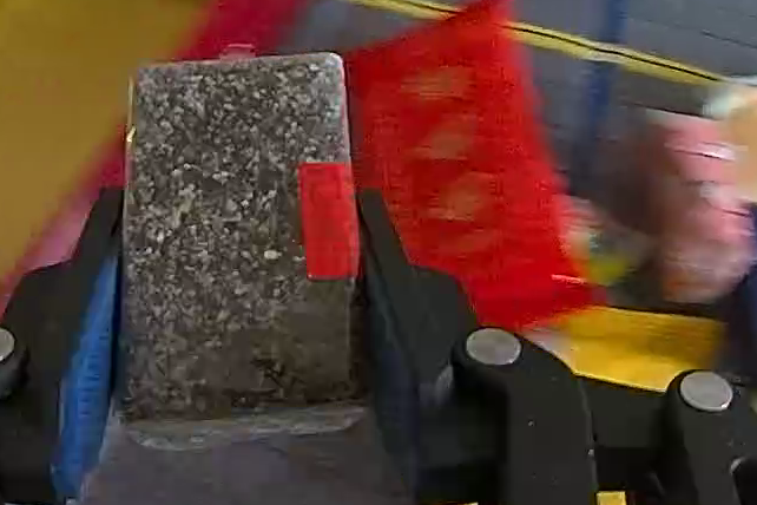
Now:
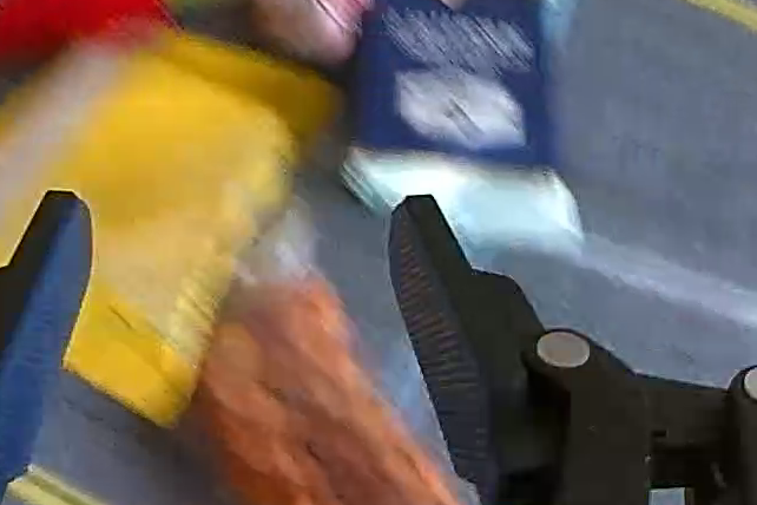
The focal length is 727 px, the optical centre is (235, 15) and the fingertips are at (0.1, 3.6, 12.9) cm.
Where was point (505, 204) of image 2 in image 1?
out of view
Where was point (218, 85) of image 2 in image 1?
[649, 355]
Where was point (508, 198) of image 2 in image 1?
out of view
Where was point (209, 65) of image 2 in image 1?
[632, 335]
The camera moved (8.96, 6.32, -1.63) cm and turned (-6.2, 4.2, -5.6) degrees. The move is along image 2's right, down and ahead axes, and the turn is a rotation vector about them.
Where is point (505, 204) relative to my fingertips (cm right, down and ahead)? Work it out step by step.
In image 1: out of view, so can't triangulate
Depth ~ 16.5 cm
Right of the camera ~ 6.6 cm
Down from the camera ~ 4.6 cm
From the fingertips = (right, down, depth) - fingertips = (6.6, 4.6, 16.5) - (0.1, 3.6, 12.9) = (6.5, 1.0, 3.6) cm
Is that point where the fingertips would close? no
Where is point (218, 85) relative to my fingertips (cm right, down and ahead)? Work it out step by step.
In image 1: (649, 355)
Lens distortion: too large to triangulate
Depth ~ 19.2 cm
Right of the camera = (x - centre x) * depth / focal length = (218 - 235) * 19.2 / 727 = -0.4 cm
Down from the camera = (y - centre y) * depth / focal length = (85 - 15) * 19.2 / 727 = 1.8 cm
From the fingertips = (right, down, depth) - fingertips = (-0.4, 1.8, 19.2) - (0.1, 3.6, 12.9) = (-0.5, -1.8, 6.3) cm
Is that point where the fingertips would close? no
